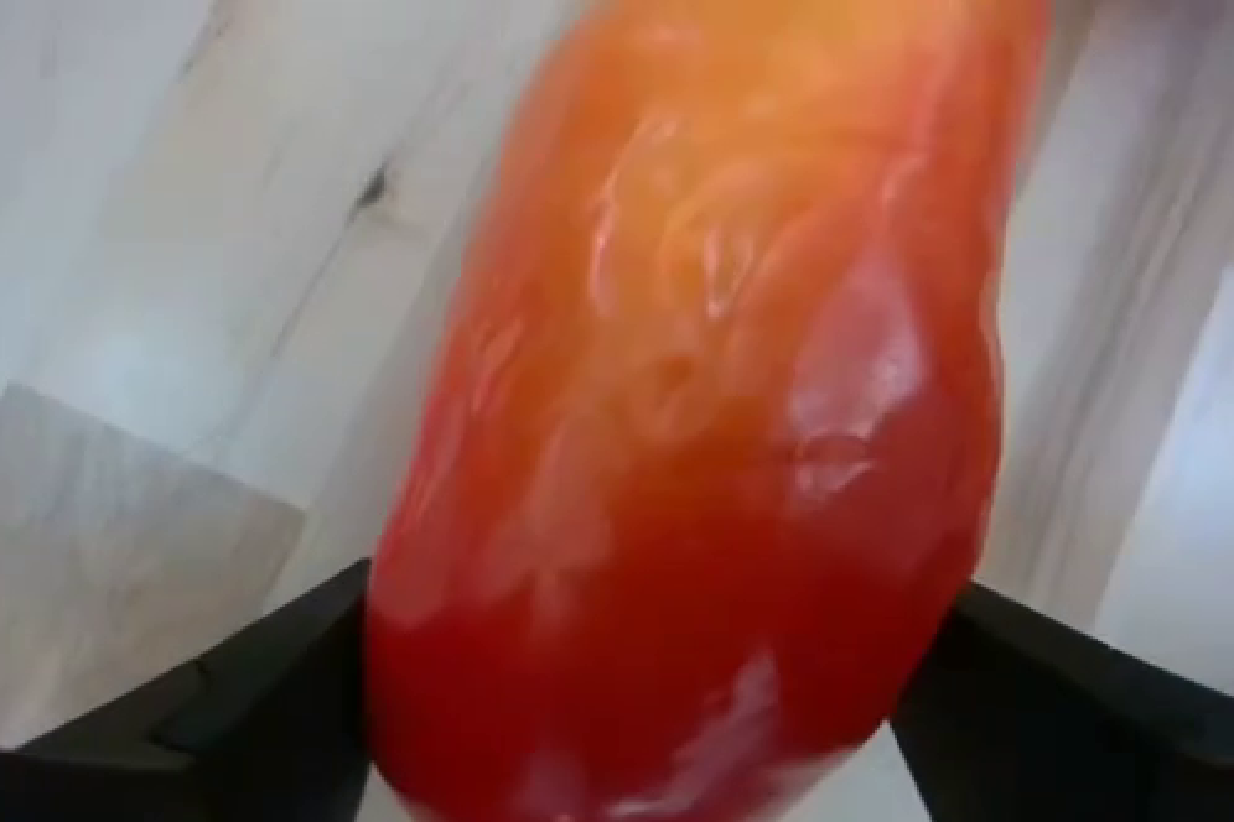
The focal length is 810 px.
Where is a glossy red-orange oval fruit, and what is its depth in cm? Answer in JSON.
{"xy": [690, 372], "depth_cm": 6.8}
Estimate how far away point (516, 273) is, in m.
0.074
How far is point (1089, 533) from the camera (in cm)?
13.7
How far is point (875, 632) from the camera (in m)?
0.074
